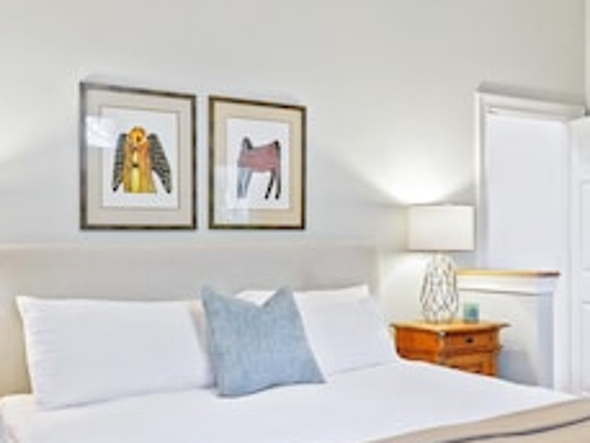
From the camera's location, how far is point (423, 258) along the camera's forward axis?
4614 mm

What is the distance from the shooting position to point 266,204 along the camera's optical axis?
13.3ft

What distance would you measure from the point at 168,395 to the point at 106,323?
0.38 metres

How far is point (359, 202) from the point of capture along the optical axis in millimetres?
4372

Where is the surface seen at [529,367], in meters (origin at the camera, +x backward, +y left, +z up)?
(-4.36, -1.33, -0.82)

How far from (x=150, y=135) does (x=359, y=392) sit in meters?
1.57

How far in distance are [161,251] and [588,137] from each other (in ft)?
9.67

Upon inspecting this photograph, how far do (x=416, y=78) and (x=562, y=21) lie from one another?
1371mm

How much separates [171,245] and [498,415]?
1760mm

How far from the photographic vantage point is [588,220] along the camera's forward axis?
16.5ft

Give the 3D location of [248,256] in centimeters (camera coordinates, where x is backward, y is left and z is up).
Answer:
(-388, 21, -17)

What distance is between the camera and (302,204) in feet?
13.7

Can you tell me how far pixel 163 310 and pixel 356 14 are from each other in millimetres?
2050

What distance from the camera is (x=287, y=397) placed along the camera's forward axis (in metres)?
2.95

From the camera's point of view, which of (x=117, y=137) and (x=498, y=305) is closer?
(x=117, y=137)

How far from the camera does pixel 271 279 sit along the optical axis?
3945 millimetres

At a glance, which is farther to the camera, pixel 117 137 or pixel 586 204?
pixel 586 204

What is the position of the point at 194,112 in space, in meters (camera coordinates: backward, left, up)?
(-3.85, 0.47, 0.52)

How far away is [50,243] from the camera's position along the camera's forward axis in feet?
11.5

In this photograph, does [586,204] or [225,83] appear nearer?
[225,83]

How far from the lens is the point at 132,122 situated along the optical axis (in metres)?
3.70
